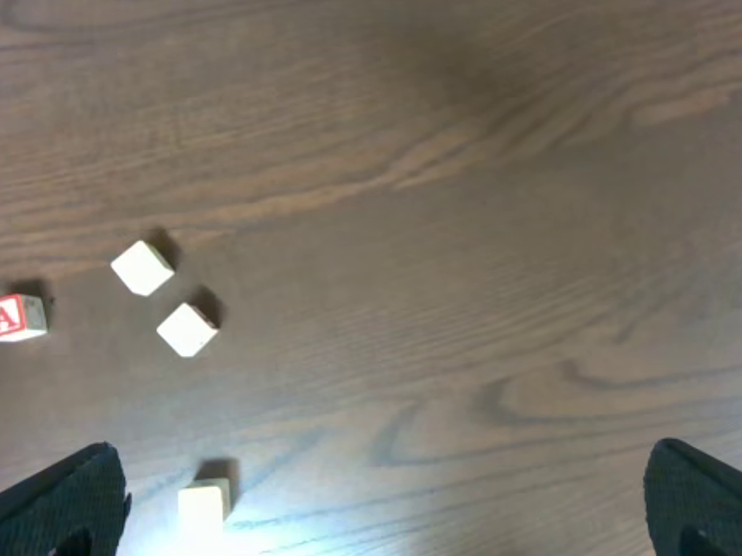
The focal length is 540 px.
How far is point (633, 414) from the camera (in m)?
0.448
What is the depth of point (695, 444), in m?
0.446
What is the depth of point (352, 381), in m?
0.443
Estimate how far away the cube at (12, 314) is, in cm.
42.3
